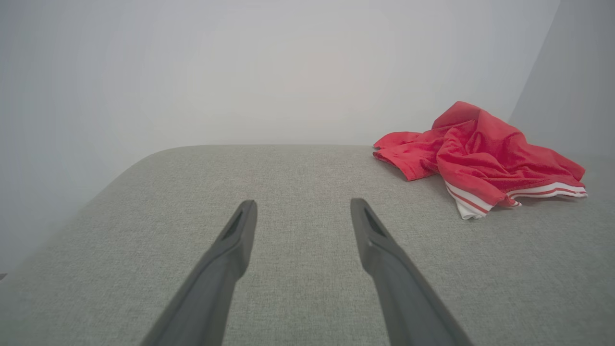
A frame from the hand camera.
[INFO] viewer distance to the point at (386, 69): 59.8 cm
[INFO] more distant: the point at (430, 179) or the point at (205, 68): The point at (205, 68)
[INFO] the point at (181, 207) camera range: 30.7 cm
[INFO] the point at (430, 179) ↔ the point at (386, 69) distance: 36.1 cm
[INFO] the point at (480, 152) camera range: 34.4 cm
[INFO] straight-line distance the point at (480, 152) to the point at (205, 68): 57.6 cm
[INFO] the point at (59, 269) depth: 23.2 cm
